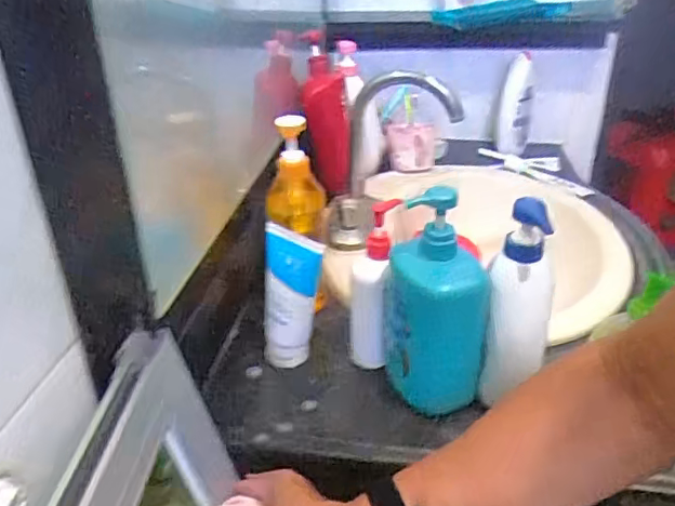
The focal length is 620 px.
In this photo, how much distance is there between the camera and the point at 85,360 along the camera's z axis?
0.437 metres

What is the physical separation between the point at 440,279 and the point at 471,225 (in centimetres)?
60.5

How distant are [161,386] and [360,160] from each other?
2.279ft

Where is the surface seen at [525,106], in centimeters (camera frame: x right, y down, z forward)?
(36.6, -28.6, 121.1)

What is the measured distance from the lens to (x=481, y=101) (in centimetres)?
126.7

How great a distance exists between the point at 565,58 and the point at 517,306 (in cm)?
82.2

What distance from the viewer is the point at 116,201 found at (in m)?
0.486

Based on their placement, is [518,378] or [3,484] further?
[518,378]

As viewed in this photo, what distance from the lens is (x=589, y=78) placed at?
4.132ft

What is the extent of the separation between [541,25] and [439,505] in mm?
1008

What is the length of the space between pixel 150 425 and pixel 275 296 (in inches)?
9.38

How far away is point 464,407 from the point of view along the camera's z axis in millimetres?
633

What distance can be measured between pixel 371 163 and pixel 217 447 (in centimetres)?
67.8

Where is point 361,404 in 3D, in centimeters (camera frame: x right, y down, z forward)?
(2.6, 16.0, 65.1)

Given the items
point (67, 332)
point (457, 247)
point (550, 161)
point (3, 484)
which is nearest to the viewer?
point (3, 484)

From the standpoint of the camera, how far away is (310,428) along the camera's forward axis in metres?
0.628

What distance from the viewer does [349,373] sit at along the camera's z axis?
27.00 inches

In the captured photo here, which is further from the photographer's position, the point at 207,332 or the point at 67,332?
the point at 207,332

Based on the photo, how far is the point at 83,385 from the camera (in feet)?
1.446

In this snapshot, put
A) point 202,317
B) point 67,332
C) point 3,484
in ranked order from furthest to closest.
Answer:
point 202,317
point 67,332
point 3,484

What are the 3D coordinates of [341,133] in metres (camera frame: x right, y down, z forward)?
(0.006, -0.195, 1.014)

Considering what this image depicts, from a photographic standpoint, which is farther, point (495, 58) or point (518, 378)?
point (495, 58)

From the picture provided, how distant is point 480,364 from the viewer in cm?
61.0
